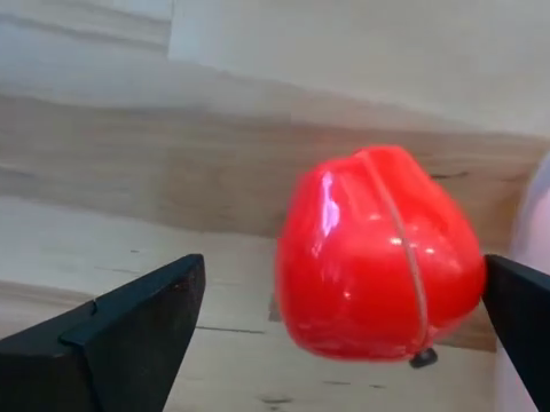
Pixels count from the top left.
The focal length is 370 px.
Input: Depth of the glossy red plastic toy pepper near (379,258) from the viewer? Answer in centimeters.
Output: approximately 8.7 centimeters
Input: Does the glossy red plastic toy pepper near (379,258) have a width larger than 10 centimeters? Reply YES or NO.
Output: NO
